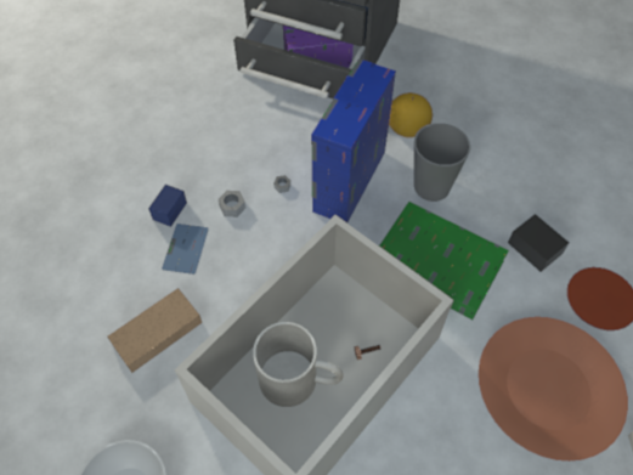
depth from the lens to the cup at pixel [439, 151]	107.3 cm
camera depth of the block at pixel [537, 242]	100.2 cm
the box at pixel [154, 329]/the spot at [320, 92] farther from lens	the spot at [320, 92]
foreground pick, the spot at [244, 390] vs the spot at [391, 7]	the spot at [244, 390]
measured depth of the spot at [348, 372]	93.0 cm
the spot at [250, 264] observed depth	102.4 cm
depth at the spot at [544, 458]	87.3 cm
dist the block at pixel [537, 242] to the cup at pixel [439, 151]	21.2 cm
